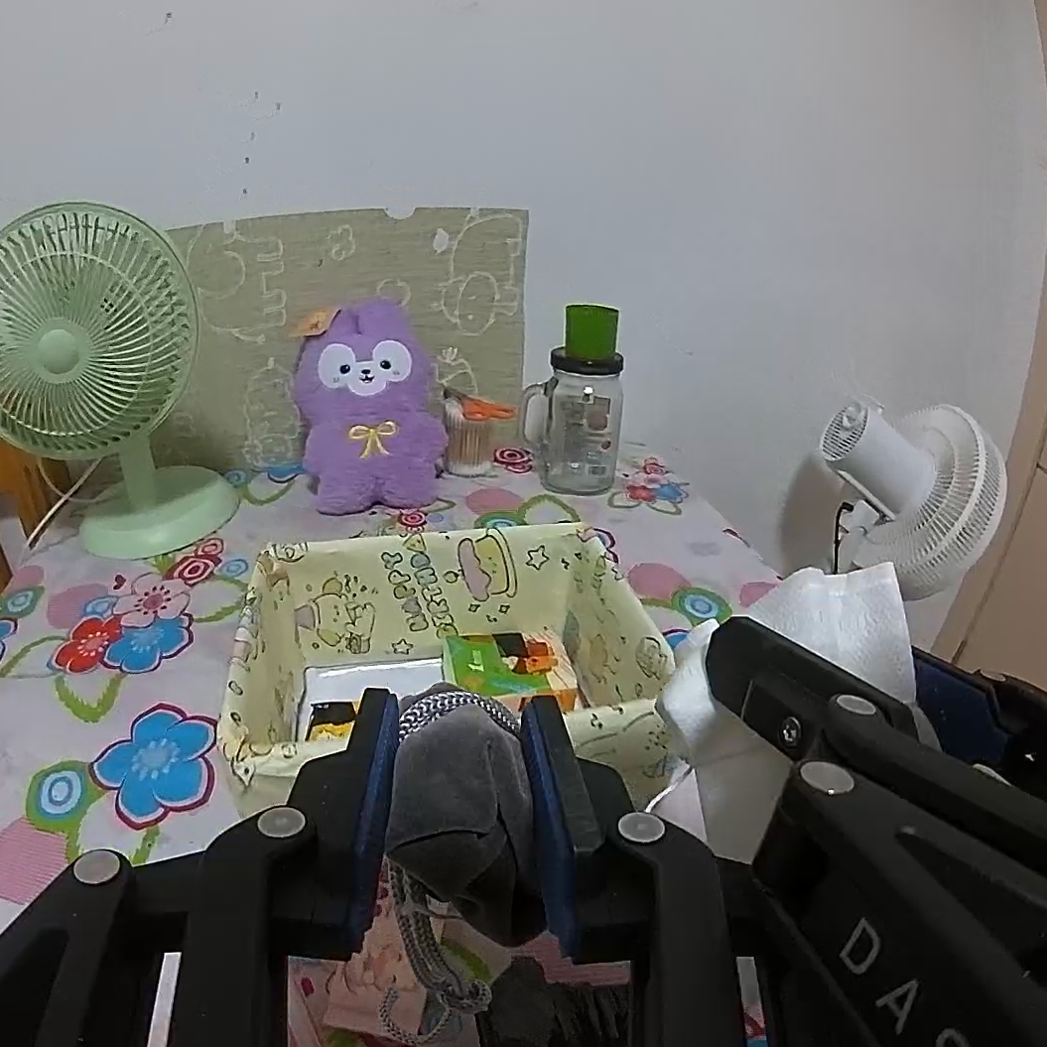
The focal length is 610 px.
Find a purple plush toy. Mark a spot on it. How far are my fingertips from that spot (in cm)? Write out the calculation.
Where the fingertips would meet: pixel (452, 709), depth: about 13.1 cm
Purple plush toy: pixel (373, 446), depth: about 55.3 cm
Forward = object depth - fingertip depth = 55.3 - 13.1 = 42.2 cm
Right of the fingertips: about -7.3 cm
Down from the fingertips: about -13.1 cm
Total distance = sqrt(forward^2 + right^2 + down^2) = sqrt(42.2^2 + (-7.3)^2 + (-13.1)^2) = 44.8 cm
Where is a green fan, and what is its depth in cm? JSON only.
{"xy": [75, 325], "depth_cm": 36.0}
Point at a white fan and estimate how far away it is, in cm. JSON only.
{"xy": [930, 472], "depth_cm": 61.7}
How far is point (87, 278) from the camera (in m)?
0.349
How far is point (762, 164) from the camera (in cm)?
57.7
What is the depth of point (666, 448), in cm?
76.1
